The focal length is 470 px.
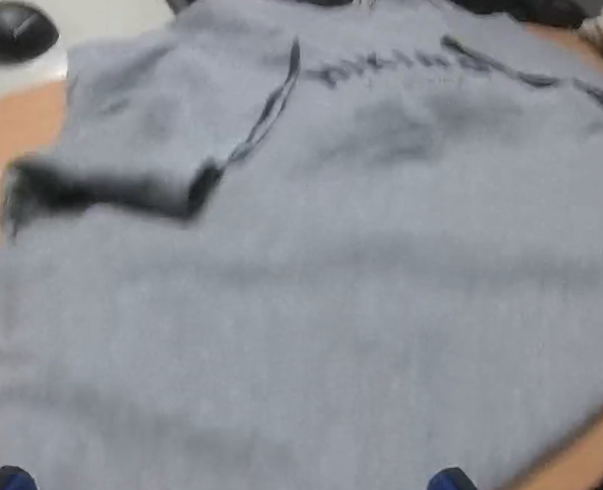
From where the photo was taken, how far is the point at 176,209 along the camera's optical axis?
184mm

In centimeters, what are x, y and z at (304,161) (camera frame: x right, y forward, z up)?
(0.2, 21.6, 3.9)

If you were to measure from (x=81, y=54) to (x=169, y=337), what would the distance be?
0.253 m

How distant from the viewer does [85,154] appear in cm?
19.2

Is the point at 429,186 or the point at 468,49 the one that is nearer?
the point at 429,186

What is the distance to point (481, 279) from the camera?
0.568 feet

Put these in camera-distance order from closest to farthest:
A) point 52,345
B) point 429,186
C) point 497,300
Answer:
point 52,345 → point 497,300 → point 429,186

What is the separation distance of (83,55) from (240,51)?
0.110m

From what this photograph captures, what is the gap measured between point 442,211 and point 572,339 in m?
0.076

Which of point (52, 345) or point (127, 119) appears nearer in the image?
point (52, 345)

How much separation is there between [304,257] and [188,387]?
65 millimetres

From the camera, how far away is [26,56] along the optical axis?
325 mm

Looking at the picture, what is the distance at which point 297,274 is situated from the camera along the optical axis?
167mm

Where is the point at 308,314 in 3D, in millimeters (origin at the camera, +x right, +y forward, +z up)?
(2, 155, -23)

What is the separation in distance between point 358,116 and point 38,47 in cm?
27.7

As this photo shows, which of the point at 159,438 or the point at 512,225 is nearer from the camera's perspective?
the point at 159,438

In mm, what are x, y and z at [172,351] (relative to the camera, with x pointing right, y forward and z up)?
(-41, 141, -33)

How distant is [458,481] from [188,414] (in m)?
0.077

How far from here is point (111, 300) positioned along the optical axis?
15.4cm

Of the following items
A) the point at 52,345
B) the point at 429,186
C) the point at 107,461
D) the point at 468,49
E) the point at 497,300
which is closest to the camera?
the point at 107,461

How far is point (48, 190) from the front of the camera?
0.188 meters

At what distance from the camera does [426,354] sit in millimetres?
148

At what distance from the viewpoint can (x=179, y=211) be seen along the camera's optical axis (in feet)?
0.607
